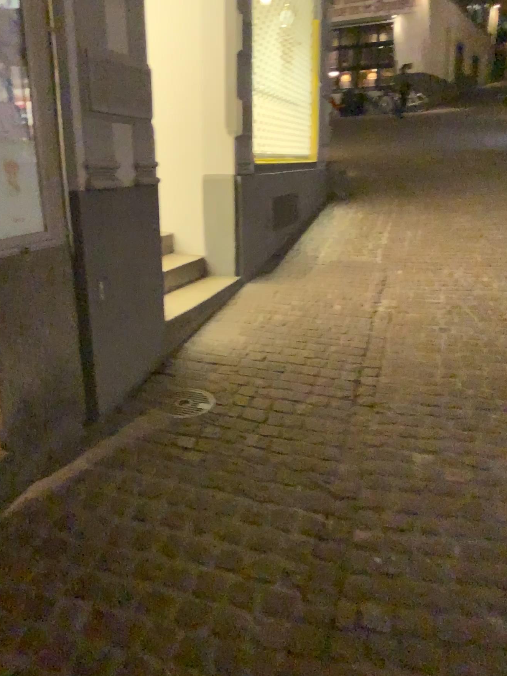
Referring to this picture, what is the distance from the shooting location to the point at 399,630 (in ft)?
5.48

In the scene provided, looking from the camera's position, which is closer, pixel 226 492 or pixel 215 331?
pixel 226 492

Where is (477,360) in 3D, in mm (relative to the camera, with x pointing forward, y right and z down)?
(3263, 1198, 120)

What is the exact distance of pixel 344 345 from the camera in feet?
11.5

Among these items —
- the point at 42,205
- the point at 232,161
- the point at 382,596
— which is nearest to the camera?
the point at 382,596

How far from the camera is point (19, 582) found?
1822 millimetres

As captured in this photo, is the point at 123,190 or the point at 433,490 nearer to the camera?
the point at 433,490

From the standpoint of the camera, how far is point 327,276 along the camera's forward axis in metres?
4.69

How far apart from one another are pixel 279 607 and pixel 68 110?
188 cm

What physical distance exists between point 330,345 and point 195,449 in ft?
4.19

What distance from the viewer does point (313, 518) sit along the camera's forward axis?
83.5 inches

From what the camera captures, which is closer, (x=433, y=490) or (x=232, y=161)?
(x=433, y=490)

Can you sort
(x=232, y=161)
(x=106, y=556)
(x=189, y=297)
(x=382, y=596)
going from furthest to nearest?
(x=232, y=161), (x=189, y=297), (x=106, y=556), (x=382, y=596)

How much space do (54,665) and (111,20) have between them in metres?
2.30

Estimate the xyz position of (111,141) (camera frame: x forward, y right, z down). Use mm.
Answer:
(2551, -592, -821)

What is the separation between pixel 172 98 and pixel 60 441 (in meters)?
3.08

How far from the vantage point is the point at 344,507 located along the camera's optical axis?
2180 mm

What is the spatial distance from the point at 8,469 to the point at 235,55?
322 centimetres

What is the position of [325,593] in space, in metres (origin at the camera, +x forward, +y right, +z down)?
(1.81, 0.21, 0.76)

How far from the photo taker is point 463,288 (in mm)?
4365

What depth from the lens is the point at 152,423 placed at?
2.70 meters

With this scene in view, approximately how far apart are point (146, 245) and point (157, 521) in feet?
4.72

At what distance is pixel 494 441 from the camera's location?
2544mm
